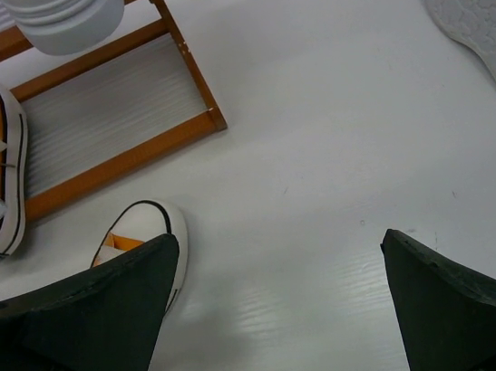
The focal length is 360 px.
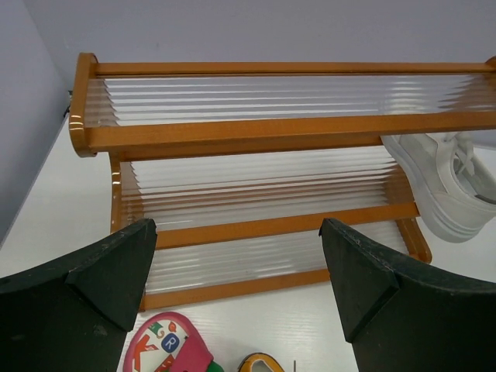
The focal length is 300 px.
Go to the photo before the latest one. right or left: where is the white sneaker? left
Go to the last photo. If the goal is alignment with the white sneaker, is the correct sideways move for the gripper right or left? right
